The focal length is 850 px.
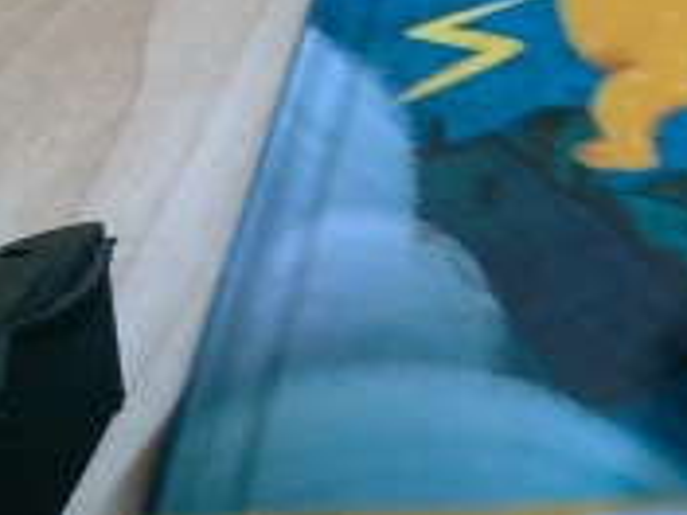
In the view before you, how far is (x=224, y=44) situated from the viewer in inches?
5.53

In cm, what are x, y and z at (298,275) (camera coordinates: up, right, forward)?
(-0.3, -0.6, 12.1)

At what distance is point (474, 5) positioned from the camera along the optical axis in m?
0.143

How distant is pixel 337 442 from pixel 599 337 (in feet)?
0.127

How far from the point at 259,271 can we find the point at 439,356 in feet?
0.093

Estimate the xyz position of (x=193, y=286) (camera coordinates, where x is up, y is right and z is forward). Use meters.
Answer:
(-0.004, -0.021, 0.121)

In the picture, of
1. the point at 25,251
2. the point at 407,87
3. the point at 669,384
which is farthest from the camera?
the point at 407,87

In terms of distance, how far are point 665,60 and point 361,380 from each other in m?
0.074

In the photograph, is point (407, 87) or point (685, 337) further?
point (407, 87)

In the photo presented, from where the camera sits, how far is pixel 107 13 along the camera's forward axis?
0.472ft

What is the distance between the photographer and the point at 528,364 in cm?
11.3

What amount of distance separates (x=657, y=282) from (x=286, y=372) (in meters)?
0.054

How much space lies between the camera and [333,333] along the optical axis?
11.6 centimetres

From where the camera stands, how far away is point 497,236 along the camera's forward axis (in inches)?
4.81

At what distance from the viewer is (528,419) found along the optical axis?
0.360ft

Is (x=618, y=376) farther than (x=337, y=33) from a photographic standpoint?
No

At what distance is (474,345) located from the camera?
11.5 centimetres

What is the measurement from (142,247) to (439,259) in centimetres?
4.3

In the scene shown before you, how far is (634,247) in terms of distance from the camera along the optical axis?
0.121 m

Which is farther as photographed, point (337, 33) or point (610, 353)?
point (337, 33)

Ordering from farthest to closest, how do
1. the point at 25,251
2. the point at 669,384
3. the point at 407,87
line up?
the point at 407,87 > the point at 669,384 > the point at 25,251

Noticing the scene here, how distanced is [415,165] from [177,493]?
57 mm

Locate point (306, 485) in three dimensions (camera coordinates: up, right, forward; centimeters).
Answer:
(-2.9, -0.5, 10.7)
